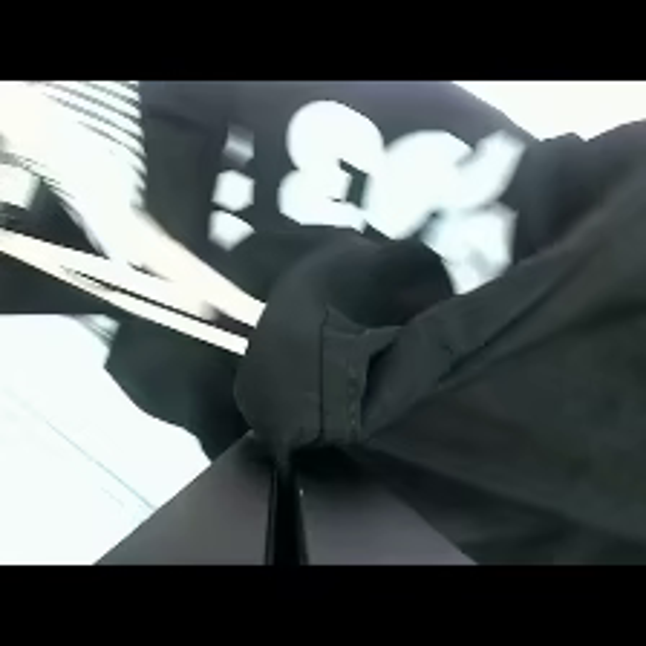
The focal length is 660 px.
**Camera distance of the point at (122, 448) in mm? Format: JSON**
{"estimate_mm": 500}

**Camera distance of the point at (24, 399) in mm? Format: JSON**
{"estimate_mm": 526}

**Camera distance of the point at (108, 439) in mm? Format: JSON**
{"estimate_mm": 503}

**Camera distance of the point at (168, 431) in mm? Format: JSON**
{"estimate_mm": 486}

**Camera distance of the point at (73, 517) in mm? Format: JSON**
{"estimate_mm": 517}

